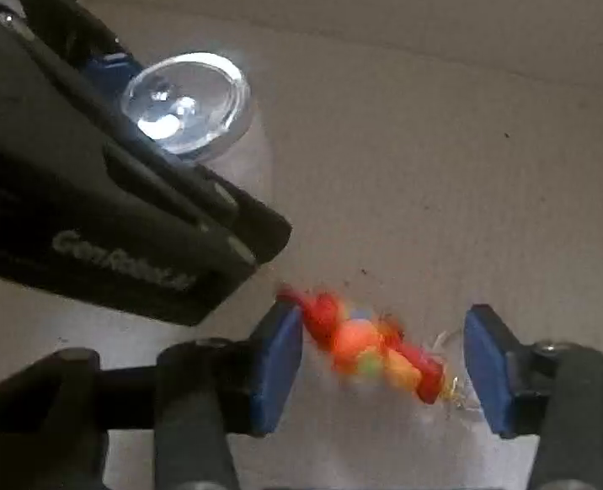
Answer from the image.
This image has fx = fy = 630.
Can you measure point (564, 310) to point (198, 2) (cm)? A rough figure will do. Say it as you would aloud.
twenty centimetres
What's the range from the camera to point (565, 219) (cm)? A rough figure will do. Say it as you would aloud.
twenty-two centimetres
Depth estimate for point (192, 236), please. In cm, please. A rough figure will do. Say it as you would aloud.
eleven centimetres
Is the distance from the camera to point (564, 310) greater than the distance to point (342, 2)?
no
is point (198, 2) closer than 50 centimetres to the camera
yes
